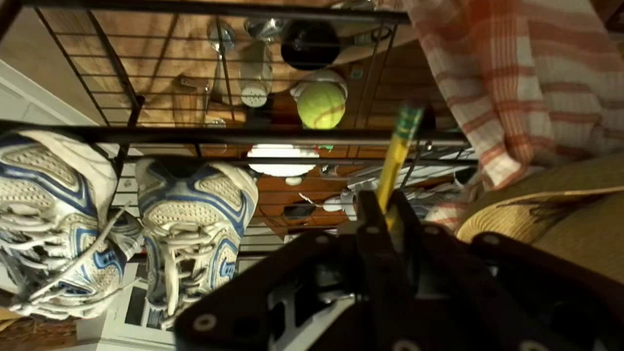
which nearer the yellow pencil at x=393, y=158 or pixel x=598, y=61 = The yellow pencil at x=393, y=158
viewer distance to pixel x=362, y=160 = 0.679 m
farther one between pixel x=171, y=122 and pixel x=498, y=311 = Pixel x=171, y=122
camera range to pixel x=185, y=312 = 0.088 m
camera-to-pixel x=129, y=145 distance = 0.309 m
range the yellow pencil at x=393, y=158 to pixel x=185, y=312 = 0.092 m
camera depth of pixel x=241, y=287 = 0.096 m
